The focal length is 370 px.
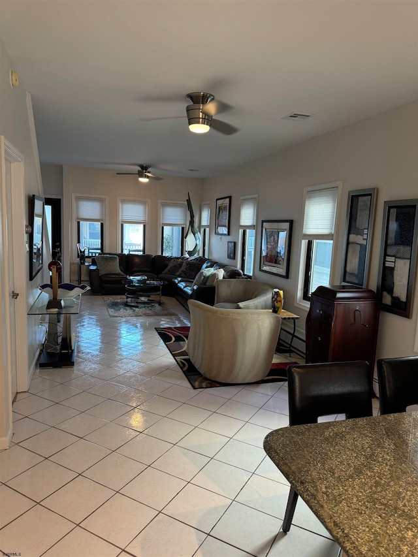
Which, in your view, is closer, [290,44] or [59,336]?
[290,44]

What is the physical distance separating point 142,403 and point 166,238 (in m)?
6.58

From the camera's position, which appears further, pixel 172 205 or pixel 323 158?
pixel 172 205

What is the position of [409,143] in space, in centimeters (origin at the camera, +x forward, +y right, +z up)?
(324, 177, 119)

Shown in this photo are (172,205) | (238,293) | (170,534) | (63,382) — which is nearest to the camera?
(170,534)

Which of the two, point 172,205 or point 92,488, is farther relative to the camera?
point 172,205

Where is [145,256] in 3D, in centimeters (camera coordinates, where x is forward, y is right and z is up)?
(895, -153, 54)

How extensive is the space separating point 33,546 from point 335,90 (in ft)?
12.1

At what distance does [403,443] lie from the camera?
141cm

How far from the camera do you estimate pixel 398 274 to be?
3.33 metres

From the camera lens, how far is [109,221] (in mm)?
8836

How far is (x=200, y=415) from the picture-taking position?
316 centimetres

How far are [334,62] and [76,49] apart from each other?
71.9 inches

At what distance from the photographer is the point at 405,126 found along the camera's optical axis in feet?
10.8

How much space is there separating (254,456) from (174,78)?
2.98m

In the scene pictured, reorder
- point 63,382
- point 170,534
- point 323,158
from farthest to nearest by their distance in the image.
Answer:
point 323,158 > point 63,382 > point 170,534

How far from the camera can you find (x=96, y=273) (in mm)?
8047

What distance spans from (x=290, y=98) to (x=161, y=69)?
48.1 inches

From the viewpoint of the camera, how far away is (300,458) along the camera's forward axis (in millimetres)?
1266

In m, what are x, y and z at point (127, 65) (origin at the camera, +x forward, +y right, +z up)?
(2.79, -0.62, 1.61)

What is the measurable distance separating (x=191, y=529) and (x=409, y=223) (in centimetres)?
287

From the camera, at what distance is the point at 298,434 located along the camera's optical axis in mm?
1427

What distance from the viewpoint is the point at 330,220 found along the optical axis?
14.2ft
